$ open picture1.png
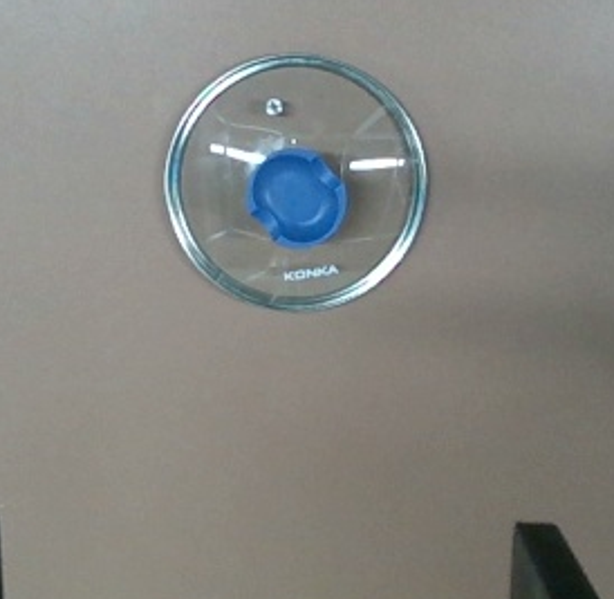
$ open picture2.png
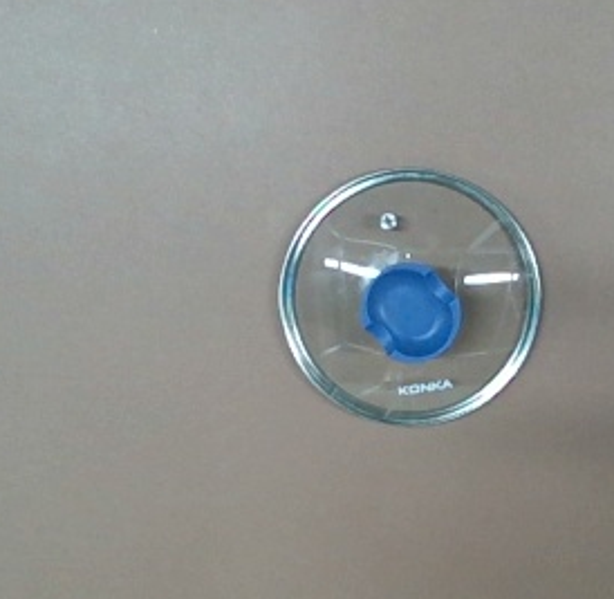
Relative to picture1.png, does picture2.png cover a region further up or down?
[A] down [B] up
B
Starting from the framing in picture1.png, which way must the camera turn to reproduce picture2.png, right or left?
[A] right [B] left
B
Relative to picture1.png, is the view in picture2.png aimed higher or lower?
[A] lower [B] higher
B
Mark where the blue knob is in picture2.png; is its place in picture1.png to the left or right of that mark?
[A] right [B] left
B
